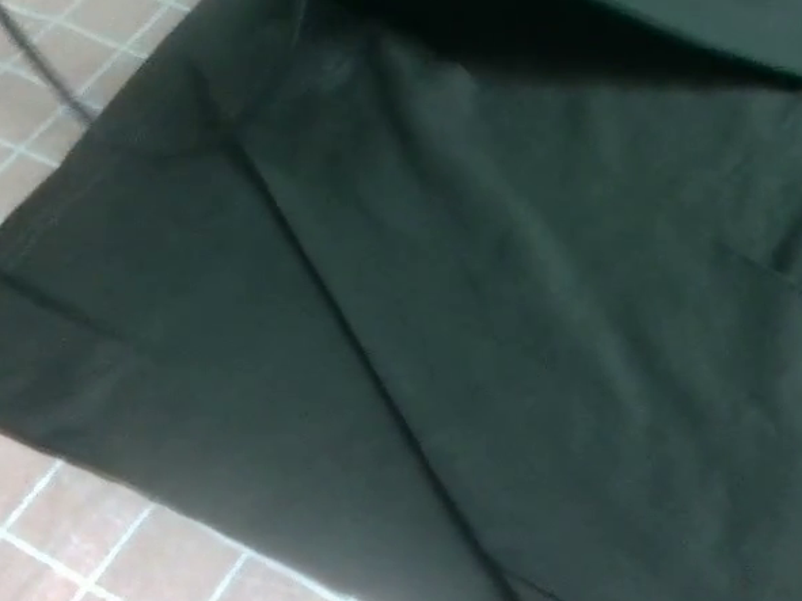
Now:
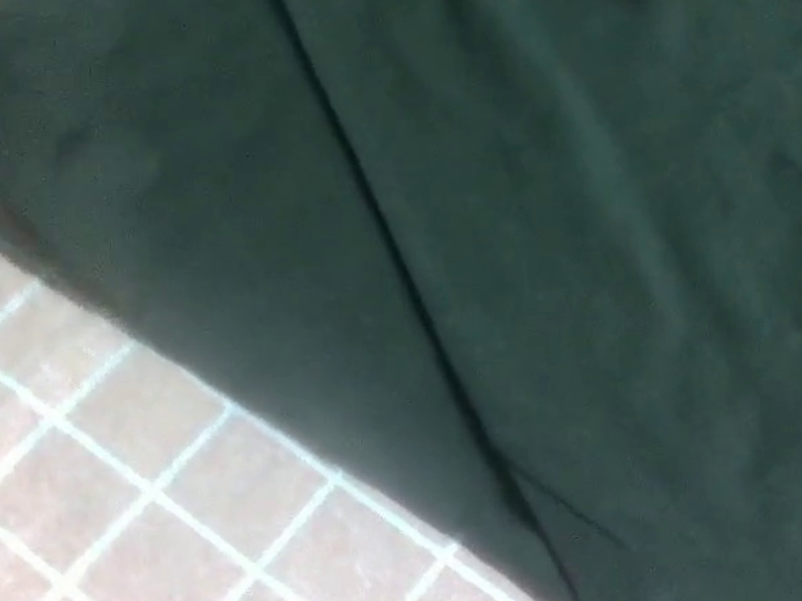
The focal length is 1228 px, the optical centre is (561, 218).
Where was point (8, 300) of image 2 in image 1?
[35, 482]
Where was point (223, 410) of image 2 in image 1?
[239, 555]
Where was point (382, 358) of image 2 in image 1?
[377, 487]
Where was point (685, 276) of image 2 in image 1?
[646, 370]
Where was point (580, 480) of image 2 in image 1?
[569, 575]
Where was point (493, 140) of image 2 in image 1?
[457, 269]
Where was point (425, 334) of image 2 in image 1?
[414, 458]
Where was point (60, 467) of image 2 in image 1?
out of view
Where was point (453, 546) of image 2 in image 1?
out of view
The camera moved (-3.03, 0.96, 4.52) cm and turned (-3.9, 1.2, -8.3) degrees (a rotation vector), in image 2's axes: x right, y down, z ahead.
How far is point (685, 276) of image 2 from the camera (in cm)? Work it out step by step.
Same point in image 1: (646, 370)
Lens distortion: small
Without the rotation = (646, 370) rotated by (3.9, -1.2, 8.3) degrees = (603, 295)
Disparity in x = 603 - 685 = -82 px
Pixels from centre = 603 - 561 = 42 px
Depth = (focal length · move right - pixels from centre · move ahead) / disparity = (1228 · (-3.03) - 42 · 4.52) / (-82) = (-3720.84 - 189.84) / (-82) = -3910.68 / (-82) = 47.7 cm
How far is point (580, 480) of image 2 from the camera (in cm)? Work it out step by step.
Same point in image 1: (569, 575)
Lens distortion: small
Without the rotation = (569, 575) rotated by (3.9, -1.2, 8.3) degrees = (499, 482)
Disparity in x = 499 - 580 = -81 px
Pixels from centre = 499 - 561 = -62 px
Depth = (focal length · move right - pixels from centre · move ahead) / disparity = (1228 · (-3.03) - (-62) · 4.52) / (-81) = (-3720.84 - (-280.24)) / (-81) = -3440.6 / (-81) = 42.5 cm
